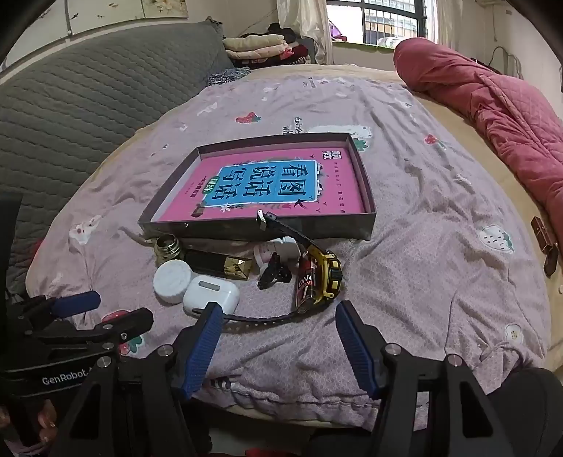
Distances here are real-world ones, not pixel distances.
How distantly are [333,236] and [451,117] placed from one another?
31.19 inches

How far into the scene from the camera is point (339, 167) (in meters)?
0.34

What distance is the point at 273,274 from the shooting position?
0.23 meters

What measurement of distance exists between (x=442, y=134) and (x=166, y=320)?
689mm

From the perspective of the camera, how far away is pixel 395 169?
340 millimetres

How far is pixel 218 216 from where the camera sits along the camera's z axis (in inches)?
11.49

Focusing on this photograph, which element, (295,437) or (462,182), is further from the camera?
(295,437)

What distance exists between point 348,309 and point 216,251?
19.5cm

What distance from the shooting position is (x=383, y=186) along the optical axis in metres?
0.30

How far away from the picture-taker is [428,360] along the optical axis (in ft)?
0.21

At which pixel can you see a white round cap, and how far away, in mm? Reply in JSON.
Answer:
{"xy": [172, 276], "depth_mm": 225}

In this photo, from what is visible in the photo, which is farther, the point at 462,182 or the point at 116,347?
the point at 462,182

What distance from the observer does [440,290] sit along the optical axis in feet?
0.61

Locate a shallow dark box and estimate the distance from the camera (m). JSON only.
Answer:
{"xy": [246, 228], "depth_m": 0.247}

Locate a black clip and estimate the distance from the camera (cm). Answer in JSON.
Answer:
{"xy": [271, 272], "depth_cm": 22.6}

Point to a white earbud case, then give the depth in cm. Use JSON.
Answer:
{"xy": [210, 294], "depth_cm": 20.2}

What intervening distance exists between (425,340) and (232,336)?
18.1 centimetres

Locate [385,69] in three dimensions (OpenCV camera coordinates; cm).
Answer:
(127.7, -202.7, 205.2)

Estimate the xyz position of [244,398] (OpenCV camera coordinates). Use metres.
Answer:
(-0.036, 0.161, 0.166)

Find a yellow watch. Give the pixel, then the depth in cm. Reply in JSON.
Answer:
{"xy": [327, 275], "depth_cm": 19.2}

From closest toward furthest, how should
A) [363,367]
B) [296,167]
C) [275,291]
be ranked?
[363,367] < [275,291] < [296,167]

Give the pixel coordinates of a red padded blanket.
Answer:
(502, 112)

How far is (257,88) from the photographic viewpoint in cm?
80.3
